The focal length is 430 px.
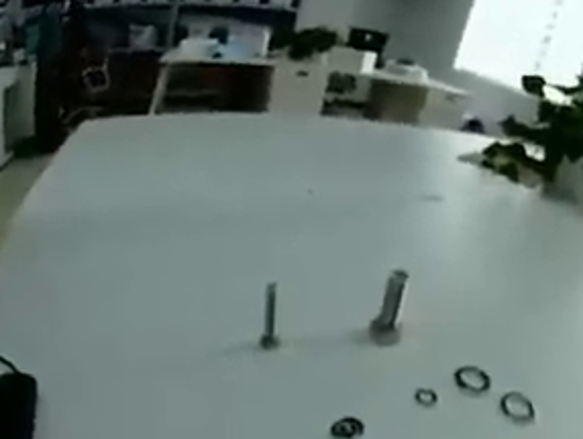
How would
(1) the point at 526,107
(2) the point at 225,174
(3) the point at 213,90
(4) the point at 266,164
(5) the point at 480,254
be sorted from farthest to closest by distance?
1. (3) the point at 213,90
2. (1) the point at 526,107
3. (4) the point at 266,164
4. (2) the point at 225,174
5. (5) the point at 480,254

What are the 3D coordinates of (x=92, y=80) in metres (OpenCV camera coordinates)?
(-2.345, -1.643, 4.401)

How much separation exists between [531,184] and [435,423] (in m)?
0.849

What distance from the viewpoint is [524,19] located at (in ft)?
10.542

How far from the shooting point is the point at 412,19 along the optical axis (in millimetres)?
5013

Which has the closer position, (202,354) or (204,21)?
(202,354)

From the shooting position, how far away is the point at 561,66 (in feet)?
9.238

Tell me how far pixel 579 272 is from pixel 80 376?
0.686 metres

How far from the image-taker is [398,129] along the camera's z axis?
4.230 feet

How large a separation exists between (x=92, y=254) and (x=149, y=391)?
0.784 ft

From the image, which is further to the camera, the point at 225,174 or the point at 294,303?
the point at 225,174

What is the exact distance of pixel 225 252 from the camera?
51.3 centimetres

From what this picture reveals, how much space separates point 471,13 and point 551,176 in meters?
3.915

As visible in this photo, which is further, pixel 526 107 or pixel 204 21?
pixel 204 21

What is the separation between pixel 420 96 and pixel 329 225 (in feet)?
10.196

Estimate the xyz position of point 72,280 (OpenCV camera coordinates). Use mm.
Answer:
(-251, 50, 440)

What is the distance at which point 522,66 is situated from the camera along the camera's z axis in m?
3.231

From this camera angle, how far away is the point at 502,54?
3495 millimetres

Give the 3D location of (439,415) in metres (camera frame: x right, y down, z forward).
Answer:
(0.114, 0.155, 0.303)

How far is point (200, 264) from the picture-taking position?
483mm

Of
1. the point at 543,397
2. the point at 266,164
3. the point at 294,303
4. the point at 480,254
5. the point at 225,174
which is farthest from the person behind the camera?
the point at 266,164

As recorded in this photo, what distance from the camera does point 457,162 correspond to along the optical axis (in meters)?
1.032

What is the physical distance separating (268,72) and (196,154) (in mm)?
2598
